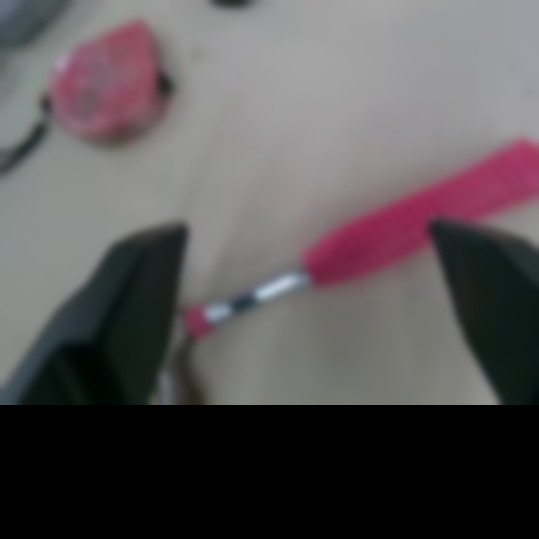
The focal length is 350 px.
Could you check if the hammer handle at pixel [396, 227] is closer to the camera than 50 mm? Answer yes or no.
no
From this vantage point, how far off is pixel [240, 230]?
152 mm
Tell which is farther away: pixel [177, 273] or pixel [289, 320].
pixel [289, 320]
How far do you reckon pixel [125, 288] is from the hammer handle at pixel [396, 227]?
94 mm
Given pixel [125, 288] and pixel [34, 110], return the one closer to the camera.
pixel [125, 288]
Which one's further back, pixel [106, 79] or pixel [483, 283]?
pixel [106, 79]
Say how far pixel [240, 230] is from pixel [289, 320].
43 mm
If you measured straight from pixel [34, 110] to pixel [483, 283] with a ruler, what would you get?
233 mm
